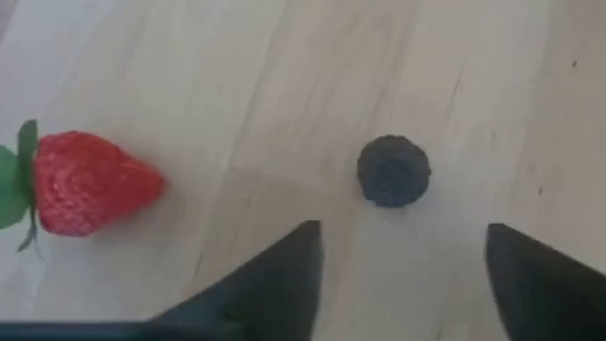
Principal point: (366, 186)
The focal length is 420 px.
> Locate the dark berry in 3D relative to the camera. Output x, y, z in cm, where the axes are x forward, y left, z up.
(12.2, -0.9, 0.3)
